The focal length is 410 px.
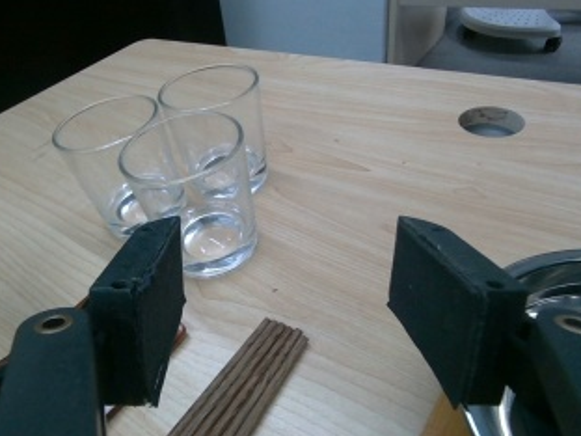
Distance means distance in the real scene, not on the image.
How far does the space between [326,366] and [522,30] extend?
1897 millimetres

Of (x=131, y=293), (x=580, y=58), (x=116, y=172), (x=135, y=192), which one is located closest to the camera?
(x=131, y=293)

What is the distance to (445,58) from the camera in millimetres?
1757

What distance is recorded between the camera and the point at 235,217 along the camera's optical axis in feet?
0.795

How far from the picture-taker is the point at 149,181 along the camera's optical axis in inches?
8.15

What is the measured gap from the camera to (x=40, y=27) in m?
1.219

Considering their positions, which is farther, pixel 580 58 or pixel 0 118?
pixel 580 58

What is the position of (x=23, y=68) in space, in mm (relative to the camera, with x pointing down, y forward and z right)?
(-479, 1209, -850)

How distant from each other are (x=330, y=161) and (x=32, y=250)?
25.0cm

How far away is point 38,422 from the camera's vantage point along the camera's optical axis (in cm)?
4.5

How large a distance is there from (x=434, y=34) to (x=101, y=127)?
1885 millimetres

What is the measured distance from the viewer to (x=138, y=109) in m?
0.285

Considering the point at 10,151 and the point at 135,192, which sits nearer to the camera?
the point at 135,192

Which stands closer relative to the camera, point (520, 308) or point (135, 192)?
point (520, 308)

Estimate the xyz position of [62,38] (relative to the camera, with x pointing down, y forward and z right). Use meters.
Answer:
(-0.606, 1.291, -0.767)

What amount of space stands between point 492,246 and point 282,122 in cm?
22.1

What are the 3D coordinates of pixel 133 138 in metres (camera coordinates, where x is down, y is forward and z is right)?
(-0.049, 0.241, -0.097)

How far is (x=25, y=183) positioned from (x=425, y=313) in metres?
0.408

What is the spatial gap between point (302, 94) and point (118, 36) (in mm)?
1323

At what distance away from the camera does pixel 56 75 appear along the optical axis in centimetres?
130.5

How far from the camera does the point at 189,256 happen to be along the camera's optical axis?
250 mm

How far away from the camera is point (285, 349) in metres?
0.216

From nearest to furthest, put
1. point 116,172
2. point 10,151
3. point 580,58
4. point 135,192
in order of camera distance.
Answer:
point 135,192 < point 116,172 < point 10,151 < point 580,58
